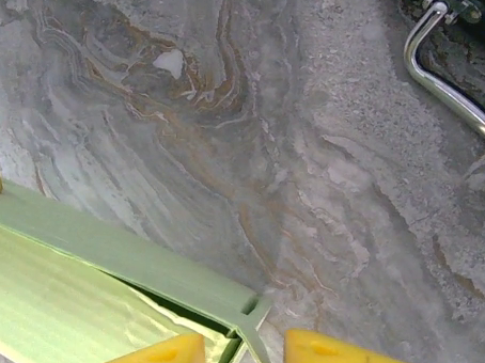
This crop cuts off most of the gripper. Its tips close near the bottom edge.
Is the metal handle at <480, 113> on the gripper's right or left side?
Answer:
right
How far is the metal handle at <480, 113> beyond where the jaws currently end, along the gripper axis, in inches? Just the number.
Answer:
6
